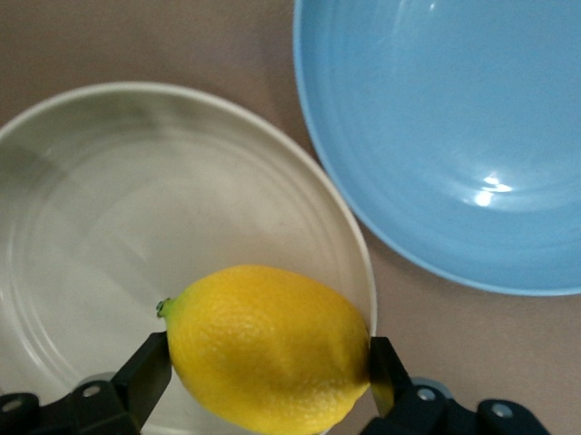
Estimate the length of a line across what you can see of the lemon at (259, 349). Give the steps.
Actual size ≈ 7.8 cm
Edge pixels: (170, 349), (368, 349)
Apparent size = 368 - 170 = 198 px
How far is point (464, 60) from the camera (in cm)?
14.1
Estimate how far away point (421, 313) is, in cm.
17.4
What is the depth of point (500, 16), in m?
0.136
